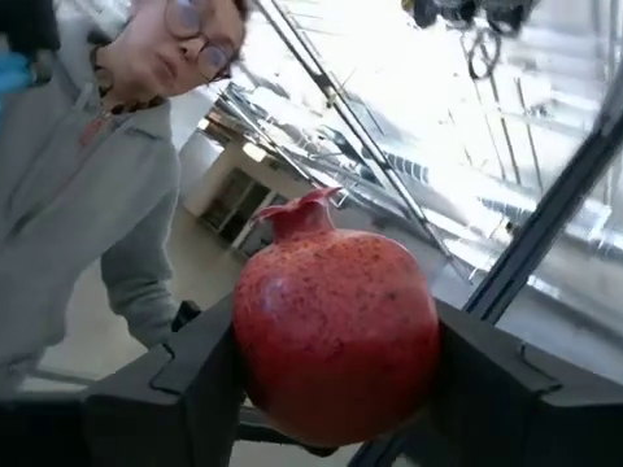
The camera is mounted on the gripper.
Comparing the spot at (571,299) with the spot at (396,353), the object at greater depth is the spot at (571,299).
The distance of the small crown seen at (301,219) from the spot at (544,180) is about three thousand eight hundred forty-nine millimetres.
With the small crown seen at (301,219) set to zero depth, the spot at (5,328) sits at four hundred thirty-three millimetres.
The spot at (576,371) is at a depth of sixty-six millimetres.
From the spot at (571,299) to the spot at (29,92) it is four thousand two hundred ninety-eight millimetres.
